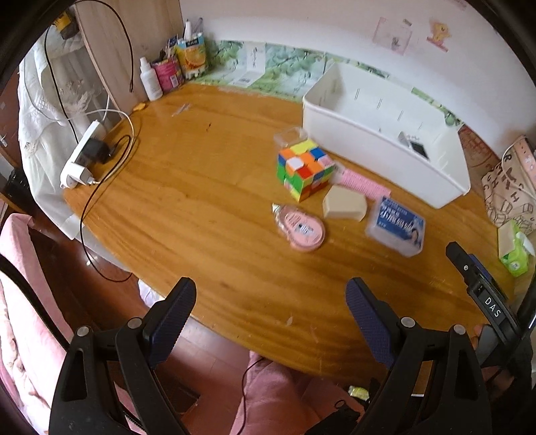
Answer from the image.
I need the length of the pink round tape dispenser near (304, 230). Answer: About 6.8 centimetres
Work out how far the white bin near (356, 113) is from the beige block near (341, 203). Answer: About 26.7 centimetres
Judging by the image, how wide do you think the pink round tape dispenser near (304, 230) is? Answer: About 4.3 centimetres
